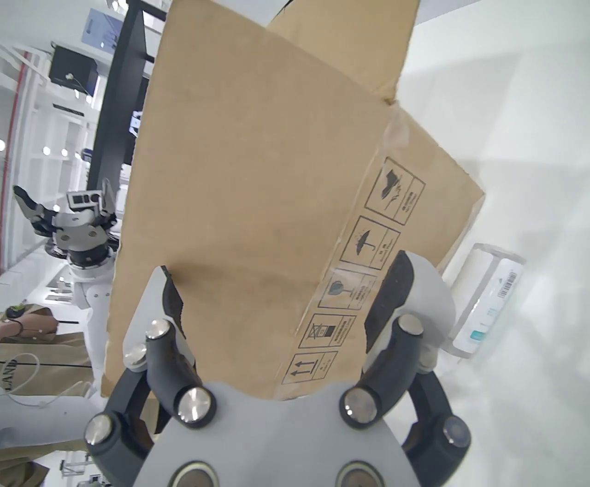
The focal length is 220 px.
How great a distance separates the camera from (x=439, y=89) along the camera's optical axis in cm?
26.5

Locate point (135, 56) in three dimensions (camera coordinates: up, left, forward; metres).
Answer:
(0.563, 0.446, 0.614)

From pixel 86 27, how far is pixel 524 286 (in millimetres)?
4195

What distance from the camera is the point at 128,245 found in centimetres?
11.4

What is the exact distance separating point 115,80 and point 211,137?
28.19 inches

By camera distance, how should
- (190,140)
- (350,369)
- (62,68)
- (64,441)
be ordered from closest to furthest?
(190,140) → (350,369) → (64,441) → (62,68)

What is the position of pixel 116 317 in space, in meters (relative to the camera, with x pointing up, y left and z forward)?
(-0.042, 0.098, 0.128)

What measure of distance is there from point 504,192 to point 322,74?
0.21 meters

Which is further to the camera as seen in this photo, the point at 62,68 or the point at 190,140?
the point at 62,68

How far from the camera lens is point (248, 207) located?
122mm

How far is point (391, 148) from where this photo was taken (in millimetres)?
132

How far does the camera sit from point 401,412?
0.24m

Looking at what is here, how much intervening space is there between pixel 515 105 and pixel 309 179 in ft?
0.81

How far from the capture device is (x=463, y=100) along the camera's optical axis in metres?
0.24

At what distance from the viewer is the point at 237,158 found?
0.11 metres

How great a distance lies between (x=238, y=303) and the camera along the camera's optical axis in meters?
0.14

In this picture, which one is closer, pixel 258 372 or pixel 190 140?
pixel 190 140

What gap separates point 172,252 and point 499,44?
384mm

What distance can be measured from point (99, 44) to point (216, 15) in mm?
3942

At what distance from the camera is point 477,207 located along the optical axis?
0.21 meters

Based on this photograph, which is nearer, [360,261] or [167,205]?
[167,205]

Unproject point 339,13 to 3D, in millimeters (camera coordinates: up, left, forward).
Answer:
(182, -43, 160)

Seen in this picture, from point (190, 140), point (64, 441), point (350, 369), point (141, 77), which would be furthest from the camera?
point (141, 77)
